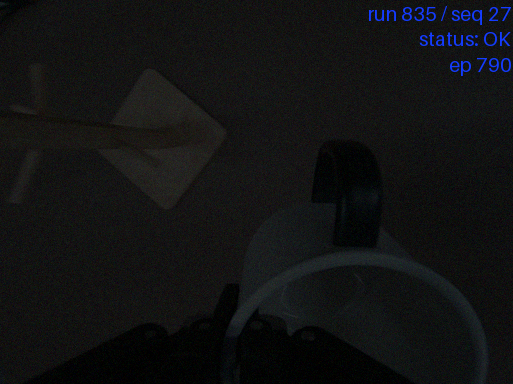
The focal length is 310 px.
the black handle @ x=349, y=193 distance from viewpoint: 10.8cm
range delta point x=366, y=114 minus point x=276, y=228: 28.0cm
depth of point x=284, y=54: 43.7cm
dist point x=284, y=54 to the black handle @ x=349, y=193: 38.4cm
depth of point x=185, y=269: 51.1cm
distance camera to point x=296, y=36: 43.1cm
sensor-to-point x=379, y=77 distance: 42.0cm
